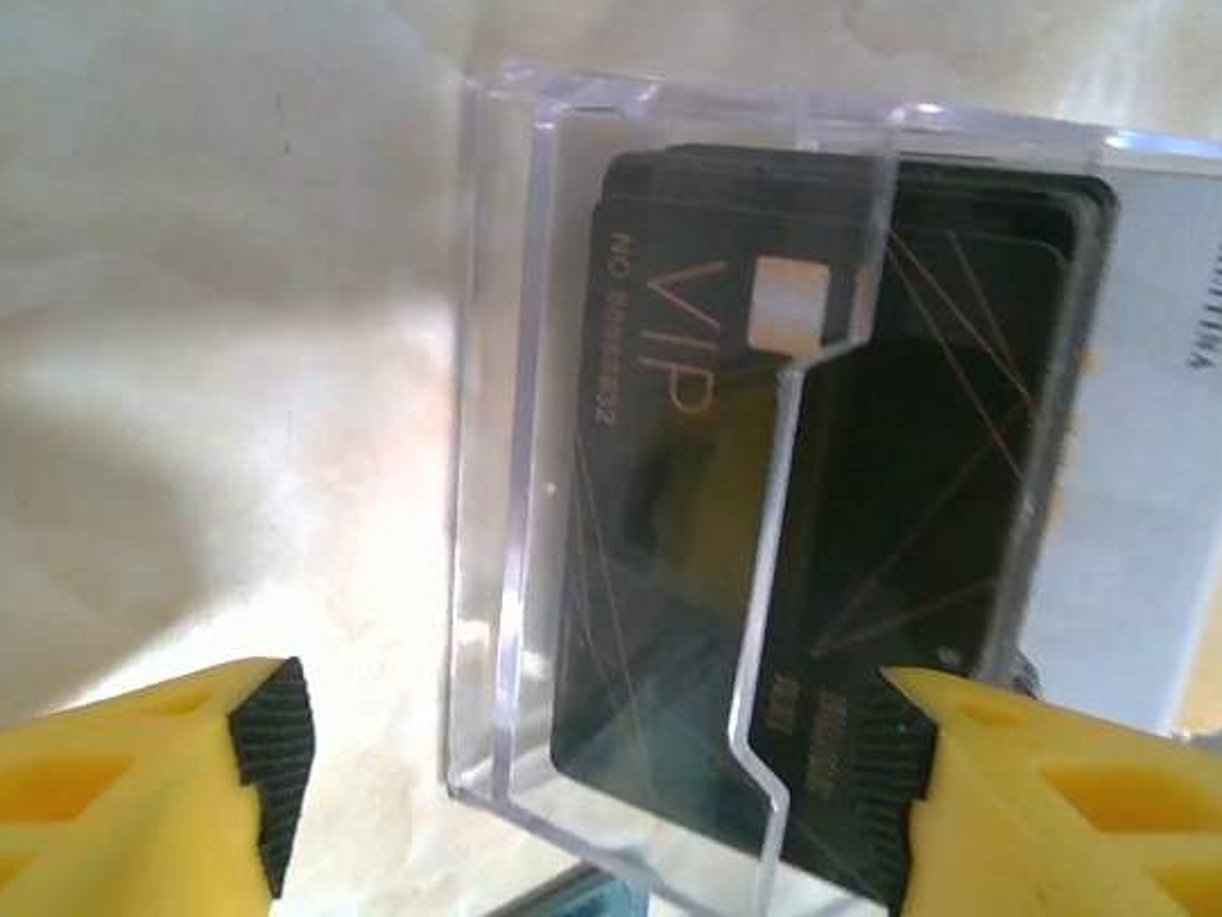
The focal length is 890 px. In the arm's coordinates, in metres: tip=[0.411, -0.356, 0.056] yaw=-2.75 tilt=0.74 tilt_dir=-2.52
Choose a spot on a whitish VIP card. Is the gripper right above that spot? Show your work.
Whitish VIP card: at (1209, 254)
Spot straight below the gripper: (408, 577)
Offset right in the picture ≈ 0.077 m
Offset up in the picture ≈ 0.044 m
Picture right, in the arm's axes = (cos(yaw), sin(yaw)) = (cos(-2.75), sin(-2.75)) = (-0.924, -0.382)
Picture up, in the arm's axes = (-sin(yaw), cos(yaw)) = (0.382, -0.924)
Move = offset right × picture right + offset up × picture up = 0.077 × (-0.924, -0.382) + 0.044 × (0.382, -0.924) = (-0.054, -0.070) m
New position = tip + move = (0.411, -0.356) + (-0.054, -0.070) = (0.357, -0.426) m
Length of the move = √((-0.054)² + (-0.070)²) = 0.088 m
Lined up (within 0.02 m)? 0.088 ≥ 0.02, so no
